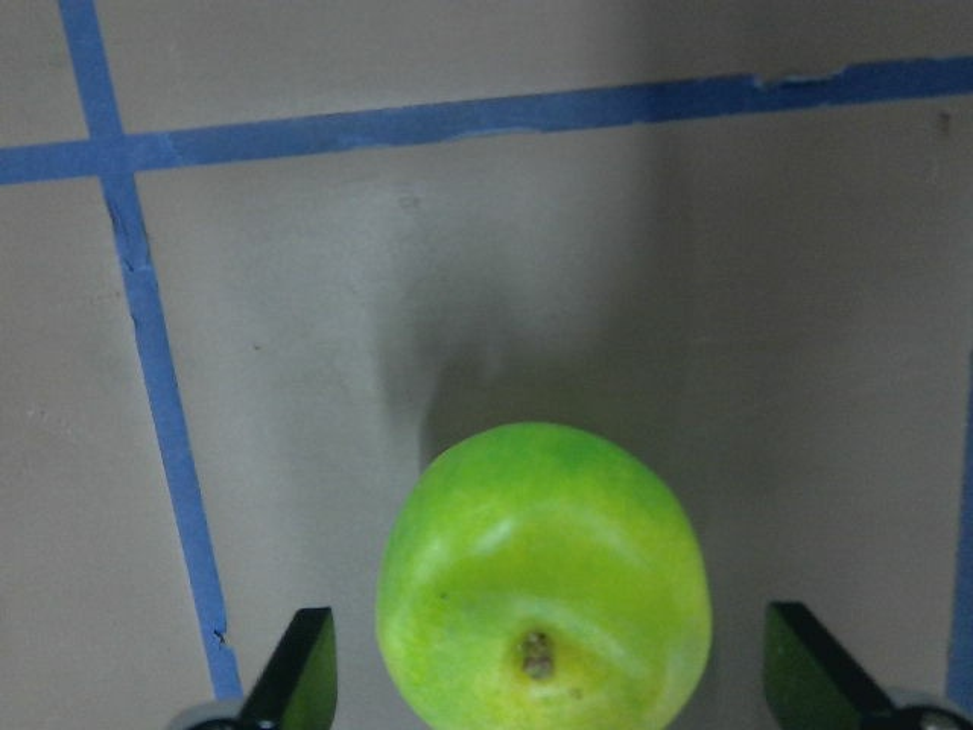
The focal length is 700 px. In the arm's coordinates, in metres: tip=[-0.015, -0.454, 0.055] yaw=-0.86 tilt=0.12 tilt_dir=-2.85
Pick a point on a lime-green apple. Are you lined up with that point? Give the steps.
Lime-green apple: pixel (545, 586)
Spot straight below the gripper: (545, 620)
Offset right in the image ≈ -0.001 m
Offset up in the image ≈ 0.011 m
Image right, in the arm's axes = (cos(yaw), sin(yaw)) = (cos(-0.86), sin(-0.86)) = (0.652, -0.758)
Image up, in the arm's axes = (-sin(yaw), cos(yaw)) = (0.758, 0.652)
Move = offset right × image right + offset up × image up = -0.001 × (0.652, -0.758) + 0.011 × (0.758, 0.652) = (0.008, 0.008) m
Target = tip + move = (-0.015, -0.454) + (0.008, 0.008) = (-0.007, -0.446) m
Distance to move = √(0.008² + 0.008²) = 0.011 m
Lined up (within 0.02 m)? 0.011 < 0.02, so yes
